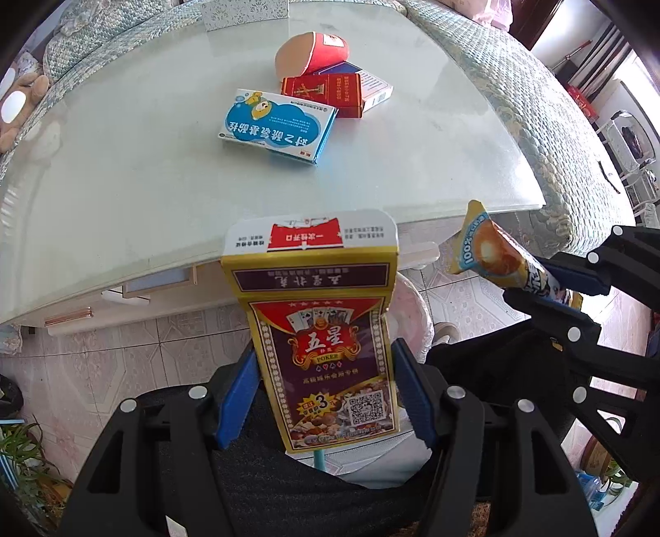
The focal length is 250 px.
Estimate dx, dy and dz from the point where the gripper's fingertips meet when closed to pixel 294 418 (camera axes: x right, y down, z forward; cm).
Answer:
(-1.5, 3.1, -2.5)

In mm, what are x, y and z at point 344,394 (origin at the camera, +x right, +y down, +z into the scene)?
(8, 53, 107)

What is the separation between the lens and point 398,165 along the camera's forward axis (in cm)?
24.3

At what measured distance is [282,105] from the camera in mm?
202

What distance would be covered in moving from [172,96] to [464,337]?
899 millimetres

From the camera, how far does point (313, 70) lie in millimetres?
240

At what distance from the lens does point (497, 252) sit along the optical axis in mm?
93

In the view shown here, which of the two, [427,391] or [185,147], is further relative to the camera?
[185,147]

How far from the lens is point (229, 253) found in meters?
0.082

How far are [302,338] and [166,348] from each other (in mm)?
707

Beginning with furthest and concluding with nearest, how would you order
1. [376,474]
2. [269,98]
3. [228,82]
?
[376,474] → [228,82] → [269,98]

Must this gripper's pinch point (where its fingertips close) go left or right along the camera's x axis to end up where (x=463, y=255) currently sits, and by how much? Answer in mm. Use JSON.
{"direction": "right", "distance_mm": 62}

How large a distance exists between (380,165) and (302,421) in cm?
23.8

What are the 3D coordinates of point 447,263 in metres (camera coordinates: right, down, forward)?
(0.372, -0.044, 0.717)

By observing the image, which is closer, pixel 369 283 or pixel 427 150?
pixel 369 283

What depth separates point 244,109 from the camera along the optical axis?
20.5cm

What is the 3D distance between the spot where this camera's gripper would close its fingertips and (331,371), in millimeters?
25

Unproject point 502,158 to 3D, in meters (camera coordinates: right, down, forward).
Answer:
(0.247, -0.169, 0.264)

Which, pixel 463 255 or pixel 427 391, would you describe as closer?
pixel 427 391

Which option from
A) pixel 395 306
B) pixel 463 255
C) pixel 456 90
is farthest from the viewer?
pixel 395 306

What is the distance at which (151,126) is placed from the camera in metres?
0.238

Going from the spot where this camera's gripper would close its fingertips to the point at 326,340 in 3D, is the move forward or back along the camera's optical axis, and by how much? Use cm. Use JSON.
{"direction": "back", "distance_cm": 2.4}

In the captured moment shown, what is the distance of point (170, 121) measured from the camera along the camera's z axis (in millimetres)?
240

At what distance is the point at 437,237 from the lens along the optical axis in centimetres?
50.1

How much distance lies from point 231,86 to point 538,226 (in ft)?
2.060

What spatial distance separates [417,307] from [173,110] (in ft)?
1.692

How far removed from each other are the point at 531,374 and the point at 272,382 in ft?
1.152
